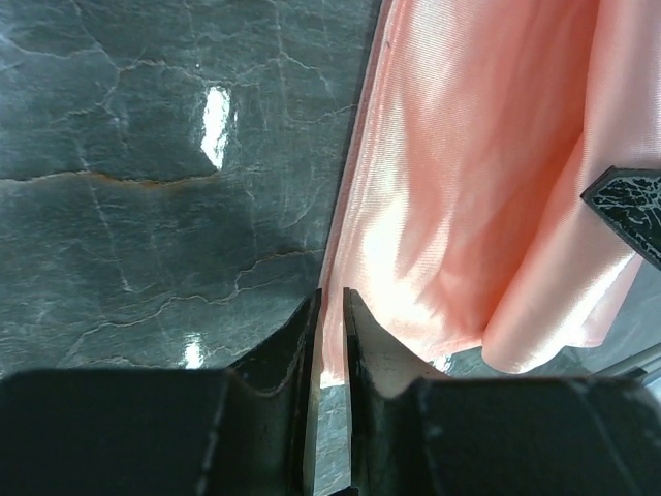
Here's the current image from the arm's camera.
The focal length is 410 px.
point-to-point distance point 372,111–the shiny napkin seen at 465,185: 6 cm
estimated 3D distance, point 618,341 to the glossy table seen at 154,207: 47 cm
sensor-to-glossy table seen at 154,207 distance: 11 cm
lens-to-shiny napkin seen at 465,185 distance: 17 cm
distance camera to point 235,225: 13 cm
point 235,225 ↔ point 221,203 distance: 1 cm
